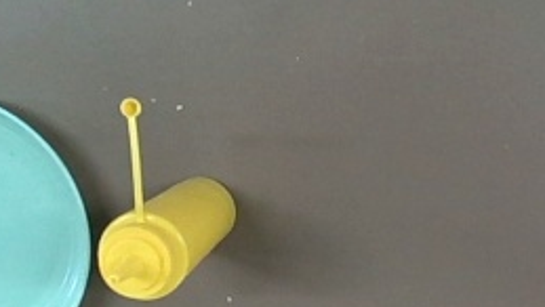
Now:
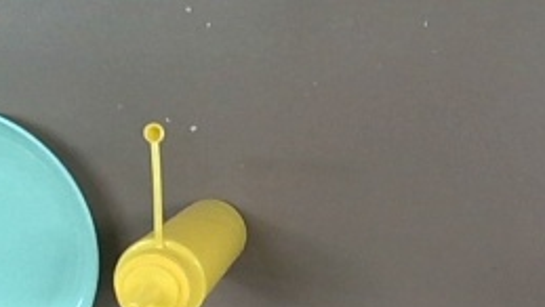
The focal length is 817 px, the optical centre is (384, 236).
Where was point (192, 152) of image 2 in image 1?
[178, 131]
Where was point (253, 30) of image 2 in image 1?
[234, 7]
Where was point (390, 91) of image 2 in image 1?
[372, 63]
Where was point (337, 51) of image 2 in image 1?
[318, 25]
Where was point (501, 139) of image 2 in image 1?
[486, 107]
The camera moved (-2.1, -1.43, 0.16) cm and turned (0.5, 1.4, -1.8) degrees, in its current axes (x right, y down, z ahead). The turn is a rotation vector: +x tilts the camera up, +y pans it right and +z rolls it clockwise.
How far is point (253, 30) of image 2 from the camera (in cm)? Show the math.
Same point in image 1: (234, 7)
Lens distortion: small
Without the rotation = (234, 7) rotated by (-0.5, -1.4, 1.8) degrees = (221, 9)
Disparity in x = 221 - 253 = -32 px
Pixels from centre = 221 - 384 = -163 px
Depth = (focal length * move right - pixels from centre * move ahead) / disparity = (817 * (-2.1) - (-163) * 0.16) / (-32) = (-1715.7 - (-26.08)) / (-32) = -1689.62 / (-32) = 52.8 cm
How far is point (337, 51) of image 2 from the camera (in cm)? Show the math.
Same point in image 1: (318, 25)
Lens distortion: small
Without the rotation = (318, 25) rotated by (-0.5, -1.4, 1.8) degrees = (305, 30)
Disparity in x = 305 - 337 = -32 px
Pixels from centre = 305 - 384 = -79 px
Depth = (focal length * move right - pixels from centre * move ahead) / disparity = (817 * (-2.1) - (-79) * 0.16) / (-32) = (-1715.7 - (-12.64)) / (-32) = -1703.06 / (-32) = 53.2 cm
